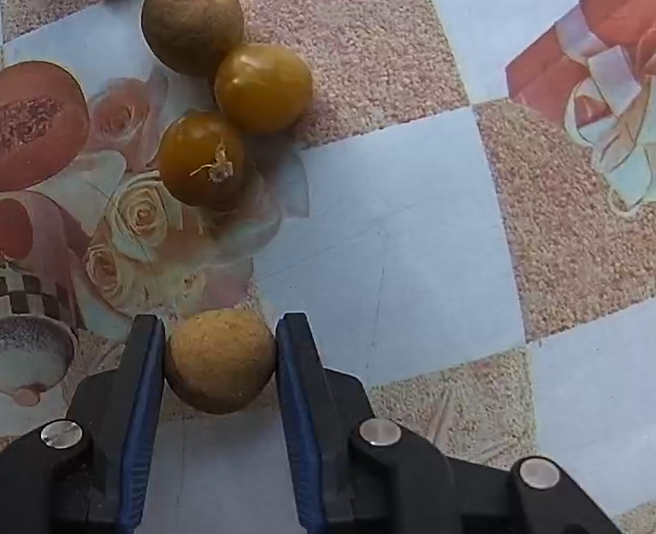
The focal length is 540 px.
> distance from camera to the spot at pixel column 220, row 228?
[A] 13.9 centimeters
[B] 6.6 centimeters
[A]
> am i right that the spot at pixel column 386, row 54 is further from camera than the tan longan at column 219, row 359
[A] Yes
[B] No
[A]
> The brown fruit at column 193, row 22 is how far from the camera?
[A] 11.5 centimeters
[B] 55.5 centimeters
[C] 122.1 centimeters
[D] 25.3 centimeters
[A]
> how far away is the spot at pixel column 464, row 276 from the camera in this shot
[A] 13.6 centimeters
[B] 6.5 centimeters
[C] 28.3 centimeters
[A]
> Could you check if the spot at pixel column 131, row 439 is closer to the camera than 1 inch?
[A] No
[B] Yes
[A]
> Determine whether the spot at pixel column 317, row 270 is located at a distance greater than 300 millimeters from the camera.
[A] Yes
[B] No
[B]
